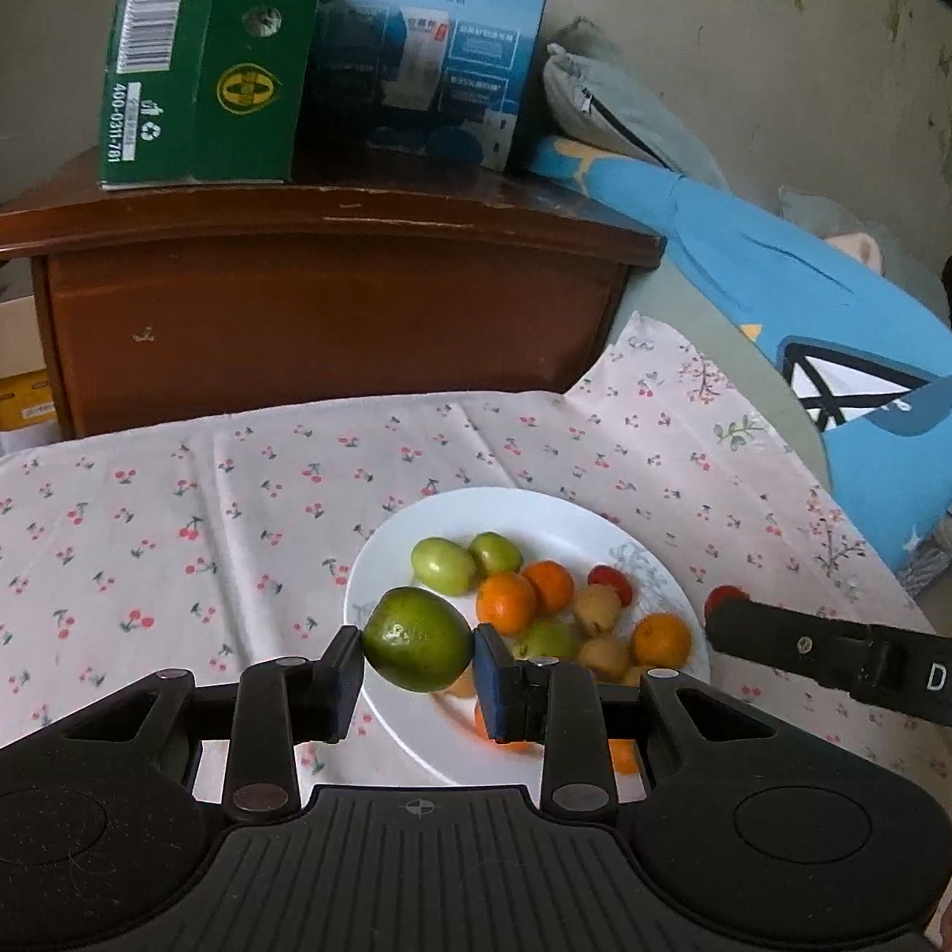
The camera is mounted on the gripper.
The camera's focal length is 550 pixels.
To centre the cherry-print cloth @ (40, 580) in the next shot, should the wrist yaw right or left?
Left.

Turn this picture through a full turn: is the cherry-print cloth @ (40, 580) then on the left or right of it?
Left.

